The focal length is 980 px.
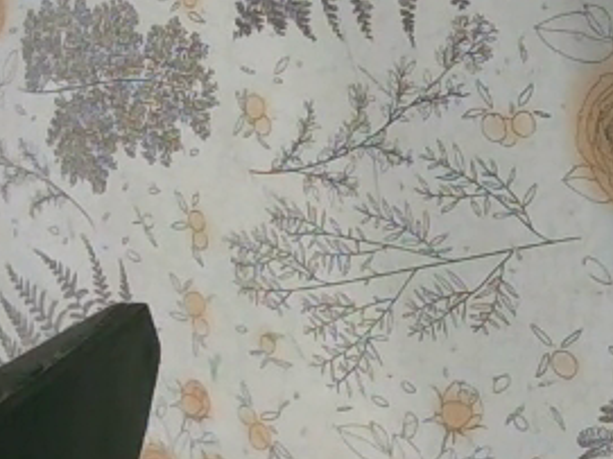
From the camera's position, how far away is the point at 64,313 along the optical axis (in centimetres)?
49.0

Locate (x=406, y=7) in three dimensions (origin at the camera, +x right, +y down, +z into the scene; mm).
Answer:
(33, -72, 315)

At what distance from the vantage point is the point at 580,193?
286mm

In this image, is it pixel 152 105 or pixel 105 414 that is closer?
pixel 105 414

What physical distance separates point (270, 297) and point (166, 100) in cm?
9.2

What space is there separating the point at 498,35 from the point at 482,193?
0.166 feet

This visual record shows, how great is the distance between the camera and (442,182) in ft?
1.050

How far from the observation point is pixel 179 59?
396 mm

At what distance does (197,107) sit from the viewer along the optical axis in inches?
15.49

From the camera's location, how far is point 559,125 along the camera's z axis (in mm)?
286

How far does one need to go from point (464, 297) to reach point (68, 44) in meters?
0.224

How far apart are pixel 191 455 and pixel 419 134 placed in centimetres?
19.9

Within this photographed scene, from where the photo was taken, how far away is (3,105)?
490 millimetres

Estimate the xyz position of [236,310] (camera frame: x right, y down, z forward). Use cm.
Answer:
(-2.7, 3.3, 40.2)

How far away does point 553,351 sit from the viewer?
30.4cm

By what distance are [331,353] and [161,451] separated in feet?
0.415

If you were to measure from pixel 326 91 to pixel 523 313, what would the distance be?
0.344 feet

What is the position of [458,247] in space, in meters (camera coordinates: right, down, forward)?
(0.051, 0.006, 0.321)

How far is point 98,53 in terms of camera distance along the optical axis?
0.430 m
